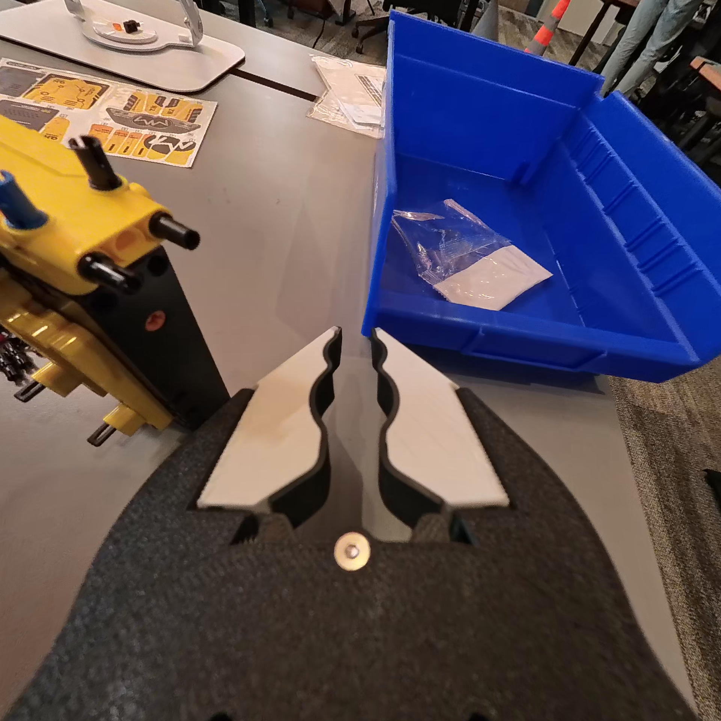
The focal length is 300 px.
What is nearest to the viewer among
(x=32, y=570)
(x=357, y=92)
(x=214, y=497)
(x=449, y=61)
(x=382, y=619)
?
(x=382, y=619)

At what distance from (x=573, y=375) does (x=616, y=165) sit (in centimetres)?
18.5

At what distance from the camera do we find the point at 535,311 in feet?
0.825

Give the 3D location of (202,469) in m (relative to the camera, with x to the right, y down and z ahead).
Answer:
(-0.037, 0.025, 0.070)

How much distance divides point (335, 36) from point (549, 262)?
12.340 ft

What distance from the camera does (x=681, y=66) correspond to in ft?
8.018

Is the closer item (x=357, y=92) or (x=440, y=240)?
(x=440, y=240)

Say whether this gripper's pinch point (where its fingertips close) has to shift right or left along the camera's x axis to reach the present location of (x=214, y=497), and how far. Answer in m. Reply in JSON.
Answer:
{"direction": "left", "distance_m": 0.031}

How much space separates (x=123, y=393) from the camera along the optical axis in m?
0.104

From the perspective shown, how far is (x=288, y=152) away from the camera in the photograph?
0.998 ft

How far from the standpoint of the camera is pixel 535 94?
0.298 metres

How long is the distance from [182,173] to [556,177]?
0.362 meters

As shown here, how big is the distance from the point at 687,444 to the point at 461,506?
1631 millimetres

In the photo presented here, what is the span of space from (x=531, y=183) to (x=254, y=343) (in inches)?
14.54

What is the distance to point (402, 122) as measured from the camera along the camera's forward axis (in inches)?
12.67

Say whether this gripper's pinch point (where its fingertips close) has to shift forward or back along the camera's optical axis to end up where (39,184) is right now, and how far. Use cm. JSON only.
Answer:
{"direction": "back", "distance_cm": 9.3}

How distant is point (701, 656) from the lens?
78.7 centimetres

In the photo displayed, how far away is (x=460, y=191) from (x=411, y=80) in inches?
4.40

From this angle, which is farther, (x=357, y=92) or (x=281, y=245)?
(x=357, y=92)

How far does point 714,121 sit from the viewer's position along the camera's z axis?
123.3cm

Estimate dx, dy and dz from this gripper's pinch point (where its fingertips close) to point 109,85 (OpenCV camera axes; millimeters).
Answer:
(-250, -260, 149)

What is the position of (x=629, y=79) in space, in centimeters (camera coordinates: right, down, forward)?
(232.0, -242.4, 261.2)

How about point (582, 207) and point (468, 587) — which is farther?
point (582, 207)

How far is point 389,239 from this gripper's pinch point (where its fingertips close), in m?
0.140

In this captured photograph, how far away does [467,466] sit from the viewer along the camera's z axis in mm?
72

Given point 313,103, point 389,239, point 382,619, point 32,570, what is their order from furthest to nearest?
point 313,103 > point 389,239 > point 32,570 > point 382,619

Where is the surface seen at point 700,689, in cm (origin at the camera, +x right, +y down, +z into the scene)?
(84.3, 81.6, 75.1)
